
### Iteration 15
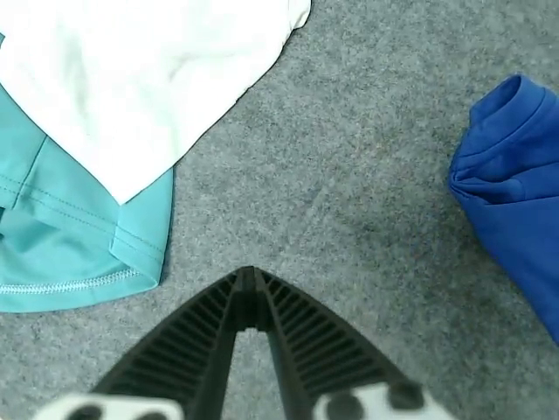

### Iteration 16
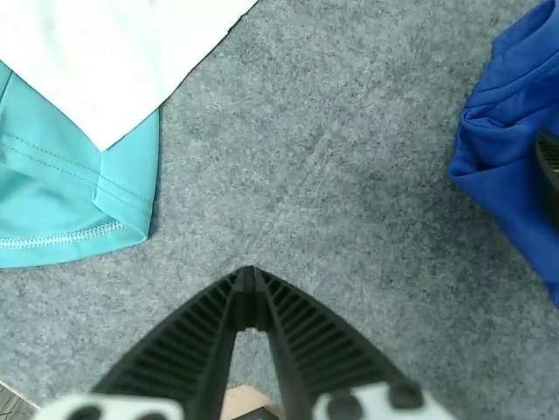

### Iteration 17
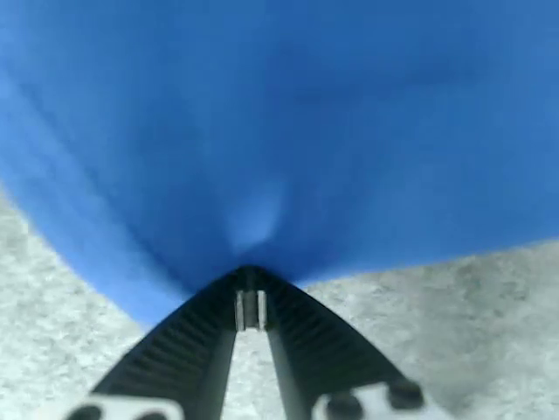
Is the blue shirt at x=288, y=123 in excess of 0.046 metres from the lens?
yes
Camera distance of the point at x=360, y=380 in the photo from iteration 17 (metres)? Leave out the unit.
0.082
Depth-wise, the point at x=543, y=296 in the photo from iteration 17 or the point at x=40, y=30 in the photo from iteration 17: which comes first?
point at x=40, y=30 in the photo from iteration 17
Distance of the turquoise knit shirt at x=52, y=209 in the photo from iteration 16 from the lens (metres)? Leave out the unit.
0.238
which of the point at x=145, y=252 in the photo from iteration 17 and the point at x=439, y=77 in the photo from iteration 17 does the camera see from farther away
point at x=145, y=252 in the photo from iteration 17
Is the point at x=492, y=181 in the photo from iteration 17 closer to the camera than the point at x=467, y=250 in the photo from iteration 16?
yes
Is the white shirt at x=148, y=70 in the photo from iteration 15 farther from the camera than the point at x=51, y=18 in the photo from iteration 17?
yes
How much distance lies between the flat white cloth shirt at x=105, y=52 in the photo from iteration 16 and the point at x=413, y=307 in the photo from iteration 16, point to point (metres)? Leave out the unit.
0.238
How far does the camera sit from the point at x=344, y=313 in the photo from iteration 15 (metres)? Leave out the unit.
0.262
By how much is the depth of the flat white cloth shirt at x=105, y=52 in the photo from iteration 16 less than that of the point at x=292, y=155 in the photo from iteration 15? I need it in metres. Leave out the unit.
0.047
